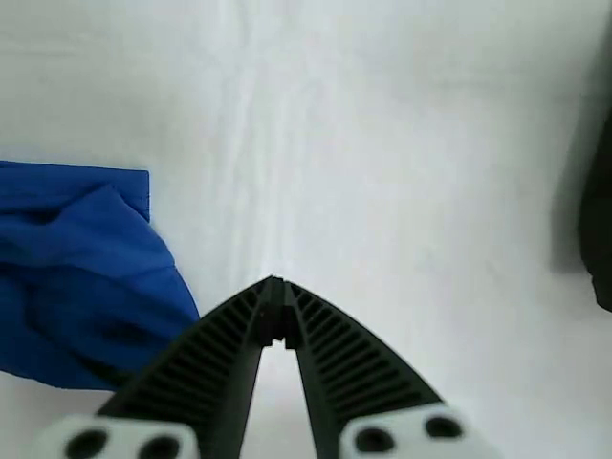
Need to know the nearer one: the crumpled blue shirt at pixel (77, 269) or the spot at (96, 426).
the spot at (96, 426)
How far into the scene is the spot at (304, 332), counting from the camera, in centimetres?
10.5 centimetres
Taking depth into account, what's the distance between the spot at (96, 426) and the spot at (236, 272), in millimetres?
133 millimetres
